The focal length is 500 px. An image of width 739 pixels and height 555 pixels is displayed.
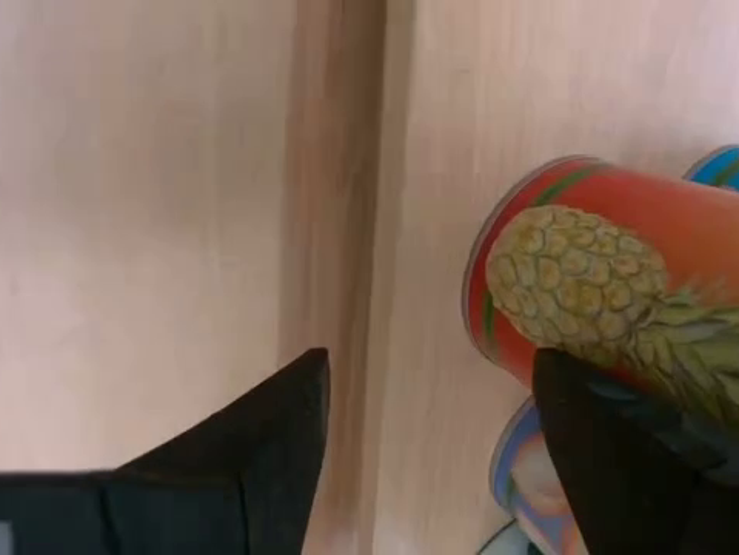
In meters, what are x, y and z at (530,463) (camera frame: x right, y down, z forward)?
(0.052, 0.059, 0.157)

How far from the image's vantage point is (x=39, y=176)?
4.95 inches

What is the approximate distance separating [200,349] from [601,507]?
0.406ft

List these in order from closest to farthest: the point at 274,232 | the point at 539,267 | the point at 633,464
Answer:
the point at 633,464 → the point at 539,267 → the point at 274,232

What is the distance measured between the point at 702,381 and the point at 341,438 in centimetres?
14.6

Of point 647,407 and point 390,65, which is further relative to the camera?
point 390,65

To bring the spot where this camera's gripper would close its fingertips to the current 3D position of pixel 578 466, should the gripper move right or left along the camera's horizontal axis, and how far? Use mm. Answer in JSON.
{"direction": "right", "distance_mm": 21}

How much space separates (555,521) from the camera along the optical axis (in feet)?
0.48

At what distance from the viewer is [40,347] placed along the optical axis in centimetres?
14.1

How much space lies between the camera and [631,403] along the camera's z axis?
2.95 inches

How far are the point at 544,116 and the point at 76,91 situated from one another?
0.378 ft

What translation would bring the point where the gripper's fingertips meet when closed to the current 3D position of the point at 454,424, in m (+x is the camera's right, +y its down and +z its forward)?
(0.011, 0.027, 0.046)

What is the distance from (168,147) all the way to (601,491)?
127 mm

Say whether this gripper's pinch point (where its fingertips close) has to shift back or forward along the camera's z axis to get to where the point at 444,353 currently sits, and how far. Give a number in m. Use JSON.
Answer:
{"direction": "forward", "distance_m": 0.034}

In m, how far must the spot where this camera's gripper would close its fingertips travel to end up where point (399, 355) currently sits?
0.03

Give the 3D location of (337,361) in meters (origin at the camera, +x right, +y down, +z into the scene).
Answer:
(-0.011, 0.031, 0.185)

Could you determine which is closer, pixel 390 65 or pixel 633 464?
pixel 633 464

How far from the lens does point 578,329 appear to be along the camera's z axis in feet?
0.33

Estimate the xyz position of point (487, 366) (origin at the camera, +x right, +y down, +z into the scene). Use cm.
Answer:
(3.6, 2.7, 15.2)

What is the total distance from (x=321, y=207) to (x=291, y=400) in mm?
91

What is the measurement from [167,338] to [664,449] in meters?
0.14

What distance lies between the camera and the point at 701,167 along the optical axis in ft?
0.50

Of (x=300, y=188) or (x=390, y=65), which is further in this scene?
(x=300, y=188)

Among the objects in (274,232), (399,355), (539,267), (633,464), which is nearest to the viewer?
(633,464)

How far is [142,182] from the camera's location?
0.14m

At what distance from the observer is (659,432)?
6.5cm

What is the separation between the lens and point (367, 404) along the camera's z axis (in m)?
0.15
